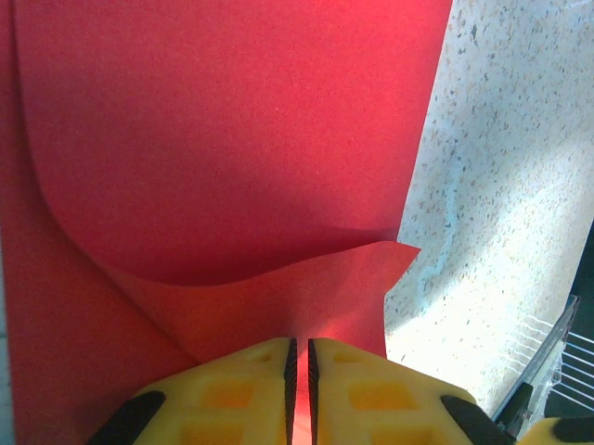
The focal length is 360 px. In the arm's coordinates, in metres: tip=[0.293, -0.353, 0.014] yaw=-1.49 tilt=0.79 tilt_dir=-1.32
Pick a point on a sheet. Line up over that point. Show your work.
Sheet: at (233, 139)
Going straight down, the gripper lands at: (297, 351)
Gap right in the picture ≈ -0.015 m
Gap up in the picture ≈ 0.056 m
Picture right, in the arm's axes = (cos(yaw), sin(yaw)) = (cos(-1.49), sin(-1.49)) = (0.081, -0.997)
Picture up, in the arm's axes = (-sin(yaw), cos(yaw)) = (0.997, 0.081)
Move = gap right × picture right + gap up × picture up = -0.015 × (0.081, -0.997) + 0.056 × (0.997, 0.081) = (0.055, 0.019) m
New position = tip + move = (0.293, -0.353) + (0.055, 0.019) = (0.348, -0.334) m
Length of the move = √(0.055² + 0.019²) = 0.058 m
Lined up before the move (within 0.02 m)? 0.058 ≥ 0.02, so no
